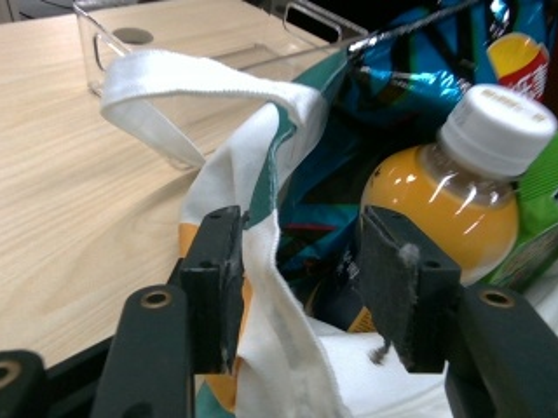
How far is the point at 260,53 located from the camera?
51.5 cm

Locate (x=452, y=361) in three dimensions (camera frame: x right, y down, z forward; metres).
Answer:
(0.034, 0.030, 0.073)

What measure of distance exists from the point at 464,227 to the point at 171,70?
12.9 cm

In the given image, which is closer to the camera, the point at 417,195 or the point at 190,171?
the point at 417,195

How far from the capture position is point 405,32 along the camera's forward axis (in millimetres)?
149

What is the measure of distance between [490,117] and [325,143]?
0.08 metres

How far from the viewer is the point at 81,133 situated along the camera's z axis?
32.1 centimetres

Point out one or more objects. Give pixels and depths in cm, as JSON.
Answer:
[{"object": "bag handle", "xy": [166, 74], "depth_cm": 15.5}, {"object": "bottle", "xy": [445, 195], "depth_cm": 13.5}]

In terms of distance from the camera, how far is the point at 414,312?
0.248ft

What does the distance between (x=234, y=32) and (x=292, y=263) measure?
443 mm

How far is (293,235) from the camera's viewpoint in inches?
8.26

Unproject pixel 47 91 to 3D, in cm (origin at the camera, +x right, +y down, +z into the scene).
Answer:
(-21.9, -11.1, 35.2)

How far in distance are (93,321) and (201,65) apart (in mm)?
155

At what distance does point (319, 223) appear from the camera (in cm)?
20.3

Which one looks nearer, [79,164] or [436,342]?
[436,342]

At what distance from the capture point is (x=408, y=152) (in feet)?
0.49

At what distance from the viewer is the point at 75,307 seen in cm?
21.6

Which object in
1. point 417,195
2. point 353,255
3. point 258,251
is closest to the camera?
point 258,251
